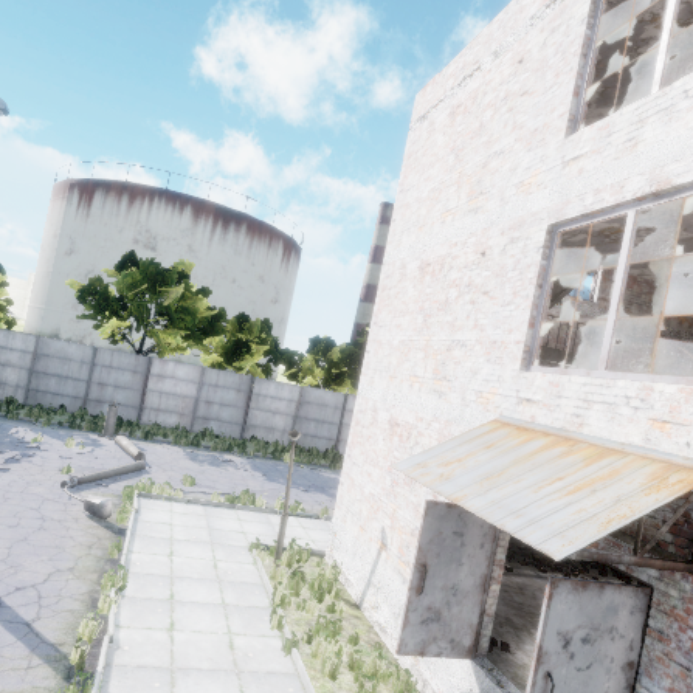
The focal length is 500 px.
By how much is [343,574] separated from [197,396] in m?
17.6

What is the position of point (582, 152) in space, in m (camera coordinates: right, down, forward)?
(3.23, -2.70, 7.47)

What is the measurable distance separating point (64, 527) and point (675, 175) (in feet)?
42.4

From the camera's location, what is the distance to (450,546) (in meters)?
7.13

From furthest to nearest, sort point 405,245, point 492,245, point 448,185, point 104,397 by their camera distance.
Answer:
point 104,397
point 405,245
point 448,185
point 492,245

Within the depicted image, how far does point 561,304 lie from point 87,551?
546 inches

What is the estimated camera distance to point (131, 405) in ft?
84.5

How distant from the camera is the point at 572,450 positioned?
603cm

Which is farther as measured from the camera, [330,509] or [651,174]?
[330,509]

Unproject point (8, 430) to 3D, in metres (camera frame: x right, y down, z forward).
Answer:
(-13.45, 3.33, 18.16)

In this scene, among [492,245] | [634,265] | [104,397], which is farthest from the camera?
[104,397]

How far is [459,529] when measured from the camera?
23.5 feet

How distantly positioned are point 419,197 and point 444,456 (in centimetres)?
726

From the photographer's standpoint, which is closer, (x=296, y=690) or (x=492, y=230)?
(x=296, y=690)

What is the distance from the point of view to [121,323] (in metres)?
26.7

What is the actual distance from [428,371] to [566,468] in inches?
179

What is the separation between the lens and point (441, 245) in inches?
420

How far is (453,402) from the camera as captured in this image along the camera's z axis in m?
9.05

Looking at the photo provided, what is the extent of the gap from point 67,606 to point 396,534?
20.1 feet

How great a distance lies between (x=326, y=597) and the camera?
35.2 feet

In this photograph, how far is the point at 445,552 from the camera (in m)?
7.10

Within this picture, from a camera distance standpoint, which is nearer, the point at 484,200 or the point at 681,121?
the point at 681,121

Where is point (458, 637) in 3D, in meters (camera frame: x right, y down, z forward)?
(1.54, 4.14, 7.19)
